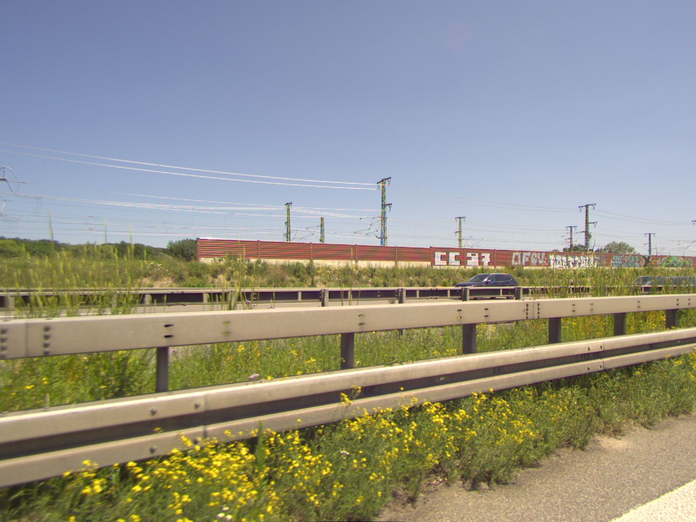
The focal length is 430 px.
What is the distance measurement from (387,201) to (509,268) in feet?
55.4

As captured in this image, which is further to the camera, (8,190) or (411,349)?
(8,190)

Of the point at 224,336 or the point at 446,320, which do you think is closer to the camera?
the point at 224,336

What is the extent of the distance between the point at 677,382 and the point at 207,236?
34078 mm

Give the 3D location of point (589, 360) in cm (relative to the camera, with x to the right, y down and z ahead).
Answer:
(248, 98, 433)

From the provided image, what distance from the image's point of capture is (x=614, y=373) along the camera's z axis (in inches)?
180

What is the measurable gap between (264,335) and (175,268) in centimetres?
2954

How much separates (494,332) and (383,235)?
49.5m

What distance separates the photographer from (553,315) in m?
4.57

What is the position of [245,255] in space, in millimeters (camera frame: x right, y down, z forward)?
(-8611, -458, 36525)

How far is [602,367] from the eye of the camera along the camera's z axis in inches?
189

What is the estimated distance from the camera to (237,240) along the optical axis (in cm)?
3626

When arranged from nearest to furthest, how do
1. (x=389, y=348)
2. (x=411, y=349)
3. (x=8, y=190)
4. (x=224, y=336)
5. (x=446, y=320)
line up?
(x=224, y=336)
(x=446, y=320)
(x=389, y=348)
(x=411, y=349)
(x=8, y=190)

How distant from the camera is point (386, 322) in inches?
131

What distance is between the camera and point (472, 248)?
2001 inches

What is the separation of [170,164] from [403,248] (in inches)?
979

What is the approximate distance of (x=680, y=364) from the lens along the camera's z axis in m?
4.78

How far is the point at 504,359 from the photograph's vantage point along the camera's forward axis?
12.0 feet

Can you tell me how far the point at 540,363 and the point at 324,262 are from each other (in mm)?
34236

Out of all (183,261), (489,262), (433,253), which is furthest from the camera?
(489,262)

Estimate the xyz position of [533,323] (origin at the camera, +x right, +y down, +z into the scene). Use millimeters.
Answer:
(2711, 873, 6155)

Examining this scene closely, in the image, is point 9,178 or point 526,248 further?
point 526,248

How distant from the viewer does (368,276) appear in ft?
129
